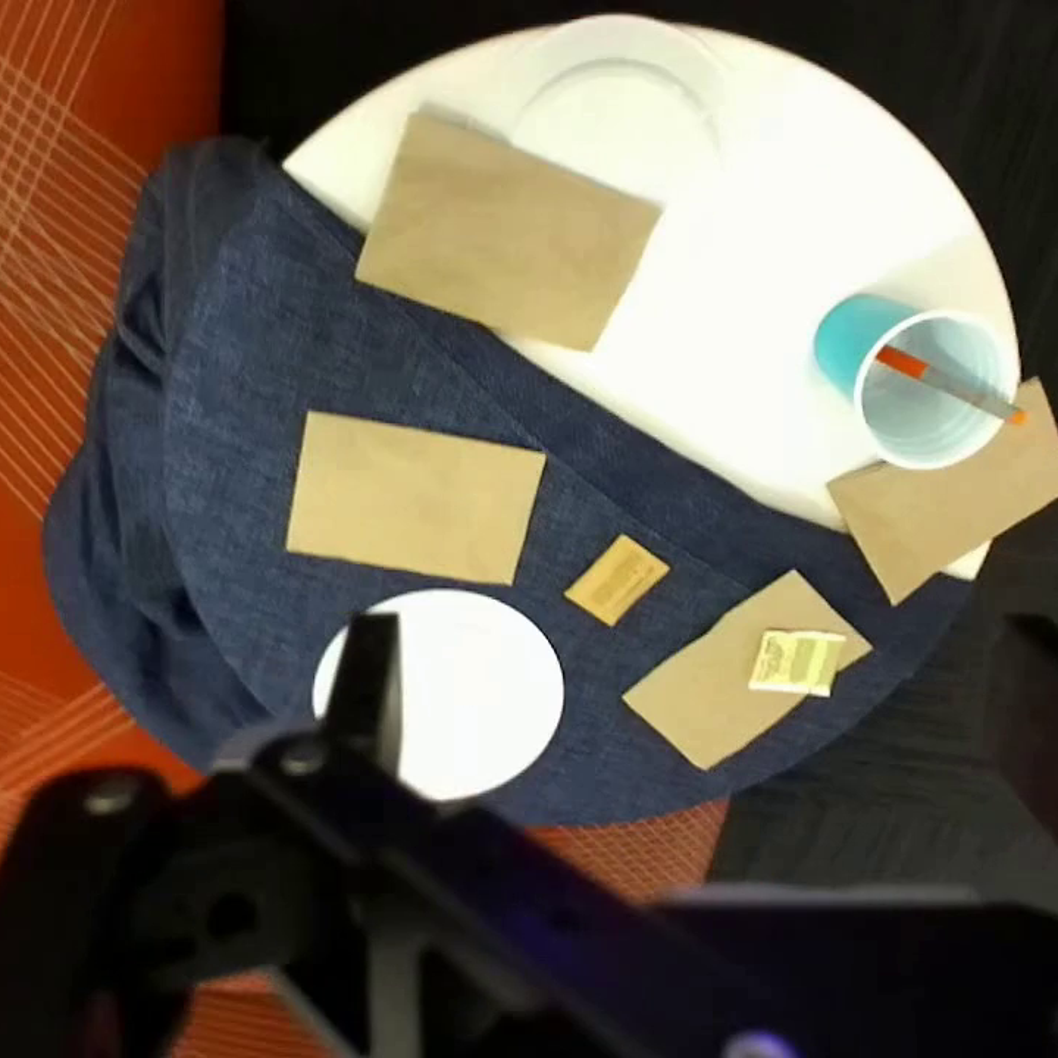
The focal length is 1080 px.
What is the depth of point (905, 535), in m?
0.796
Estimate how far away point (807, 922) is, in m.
0.094
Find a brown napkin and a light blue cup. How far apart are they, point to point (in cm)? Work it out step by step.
Brown napkin: pixel (507, 240), depth: about 67.3 cm
Light blue cup: pixel (930, 431), depth: about 65.7 cm
Gap in the image plane: about 28.4 cm
Depth gap = 67.3 - 65.7 = 1.6 cm
Distance = sqrt(gap in the image plane^2 + depth gap^2) = sqrt(28.4^2 + 1.6^2) = 28.4 cm
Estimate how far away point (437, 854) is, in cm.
9.2
